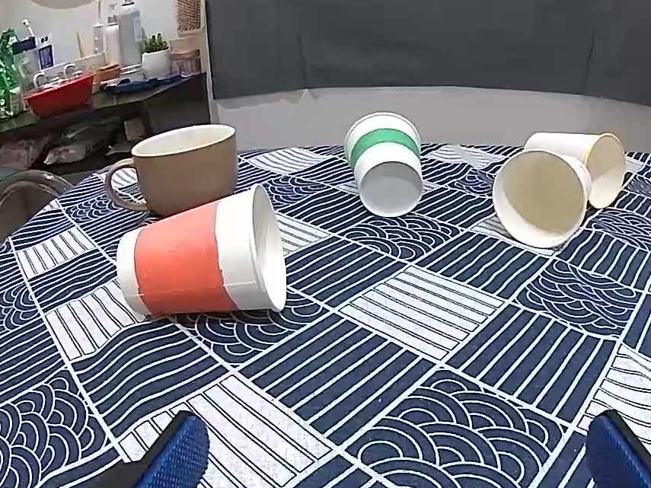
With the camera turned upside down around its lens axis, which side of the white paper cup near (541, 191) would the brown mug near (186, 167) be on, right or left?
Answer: right
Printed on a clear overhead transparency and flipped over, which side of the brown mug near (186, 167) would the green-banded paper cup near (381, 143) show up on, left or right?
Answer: left
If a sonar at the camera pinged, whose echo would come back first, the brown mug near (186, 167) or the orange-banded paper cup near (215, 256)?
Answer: the orange-banded paper cup
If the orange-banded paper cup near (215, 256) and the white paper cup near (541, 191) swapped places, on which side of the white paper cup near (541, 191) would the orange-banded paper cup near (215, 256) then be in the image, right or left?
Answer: right
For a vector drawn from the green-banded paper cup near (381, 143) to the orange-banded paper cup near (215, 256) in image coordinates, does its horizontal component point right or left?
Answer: left
